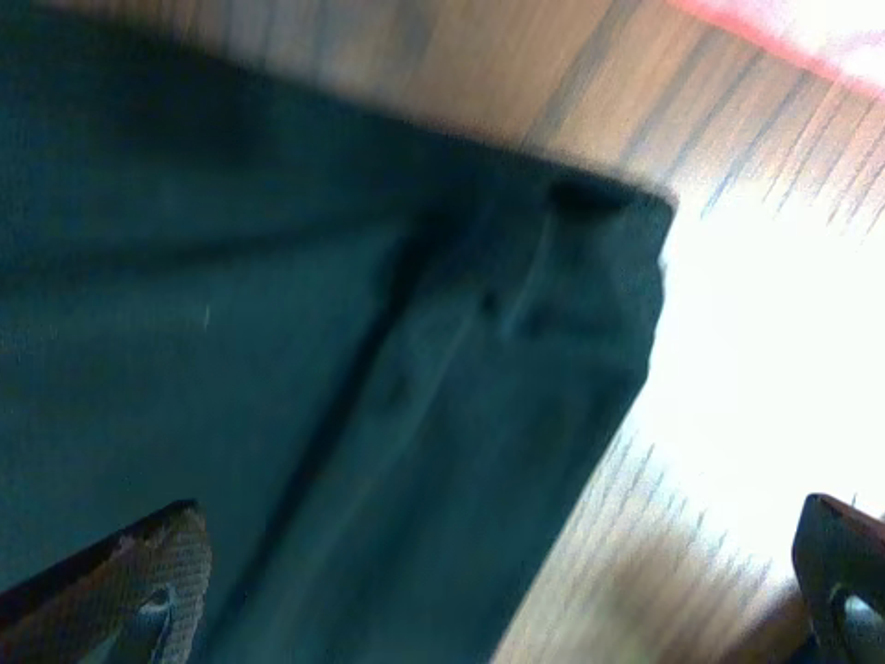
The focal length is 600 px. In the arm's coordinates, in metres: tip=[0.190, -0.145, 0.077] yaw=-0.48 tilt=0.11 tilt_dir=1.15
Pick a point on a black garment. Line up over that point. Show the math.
Black garment: pixel (286, 310)
Going straight down, the gripper lands at: (499, 353)
Error right in the picture ≈ -0.064 m
Error up in the picture ≈ 0.012 m
Picture right, in the arm's axes = (cos(yaw), sin(yaw)) = (cos(-0.48), sin(-0.48)) = (0.887, -0.462)
Picture up, in the arm's axes = (-sin(yaw), cos(yaw)) = (0.462, 0.887)
Move = error right × picture right + error up × picture up = -0.064 × (0.887, -0.462) + 0.012 × (0.462, 0.887) = (-0.051, 0.040) m
Goal = tip + move = (0.190, -0.145) + (-0.051, 0.040) = (0.139, -0.105) m
Length of the move = √((-0.051)² + 0.040²) = 0.065 m
Lined up already (within 0.02 m)? 0.065 ≥ 0.02, so no
